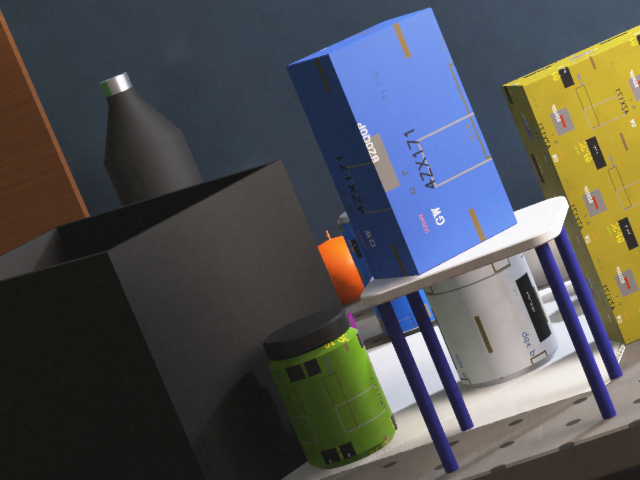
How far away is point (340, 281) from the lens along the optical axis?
2.29 metres

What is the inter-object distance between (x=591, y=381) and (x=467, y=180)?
6.39 inches

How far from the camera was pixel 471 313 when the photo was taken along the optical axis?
171.6cm

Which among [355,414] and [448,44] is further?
[448,44]

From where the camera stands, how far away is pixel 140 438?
1.70m

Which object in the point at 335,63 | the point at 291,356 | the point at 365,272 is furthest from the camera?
the point at 365,272

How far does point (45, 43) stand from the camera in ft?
7.91

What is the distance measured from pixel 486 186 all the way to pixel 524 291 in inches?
7.85

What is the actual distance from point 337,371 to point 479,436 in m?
0.12

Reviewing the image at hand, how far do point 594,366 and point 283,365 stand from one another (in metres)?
0.27

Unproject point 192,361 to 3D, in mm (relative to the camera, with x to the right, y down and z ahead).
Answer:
(-96, 92, 1677)

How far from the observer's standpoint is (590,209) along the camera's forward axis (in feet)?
5.49

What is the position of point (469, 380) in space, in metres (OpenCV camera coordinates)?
(0.117, 0.110, 1.741)

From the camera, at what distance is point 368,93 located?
59.29 inches

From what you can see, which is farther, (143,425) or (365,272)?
(365,272)

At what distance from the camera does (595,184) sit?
1674mm

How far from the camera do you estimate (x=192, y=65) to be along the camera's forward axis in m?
2.38
